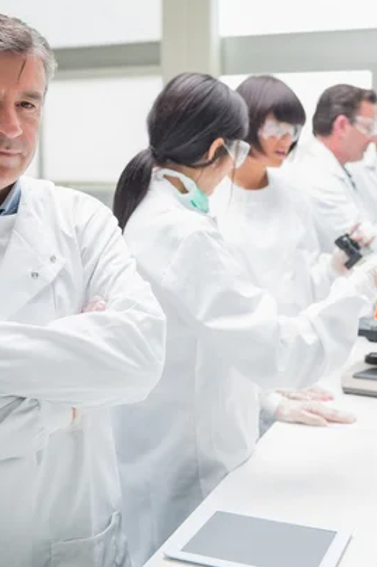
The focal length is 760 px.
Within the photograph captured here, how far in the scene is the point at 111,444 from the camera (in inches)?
62.8

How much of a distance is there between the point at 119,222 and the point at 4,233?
1.64 feet

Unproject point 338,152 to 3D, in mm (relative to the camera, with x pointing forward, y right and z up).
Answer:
(3513, 698, 610)

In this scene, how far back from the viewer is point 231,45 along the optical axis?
5.16 meters

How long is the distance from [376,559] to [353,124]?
2443 mm

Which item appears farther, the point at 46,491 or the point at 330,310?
the point at 330,310

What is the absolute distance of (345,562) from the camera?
1365mm

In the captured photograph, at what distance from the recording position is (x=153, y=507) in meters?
1.87

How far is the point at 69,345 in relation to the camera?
4.38 ft

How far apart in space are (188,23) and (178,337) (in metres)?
3.75

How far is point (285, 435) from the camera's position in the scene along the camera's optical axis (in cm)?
198

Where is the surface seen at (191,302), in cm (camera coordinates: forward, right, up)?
(168, 1, -4)

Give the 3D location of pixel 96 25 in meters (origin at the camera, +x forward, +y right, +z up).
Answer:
(5.64, -0.69, 1.93)

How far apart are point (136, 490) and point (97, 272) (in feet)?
2.04

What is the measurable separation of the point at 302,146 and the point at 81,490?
2.42 m

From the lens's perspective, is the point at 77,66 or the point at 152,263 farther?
the point at 77,66

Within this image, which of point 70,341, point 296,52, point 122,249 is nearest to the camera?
point 70,341

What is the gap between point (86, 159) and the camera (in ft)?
19.2

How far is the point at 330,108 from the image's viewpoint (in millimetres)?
3483

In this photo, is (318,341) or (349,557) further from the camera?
(318,341)

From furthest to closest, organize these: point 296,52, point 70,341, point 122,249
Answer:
point 296,52 > point 122,249 > point 70,341

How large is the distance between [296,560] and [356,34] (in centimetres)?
415

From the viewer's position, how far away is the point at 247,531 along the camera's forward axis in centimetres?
146
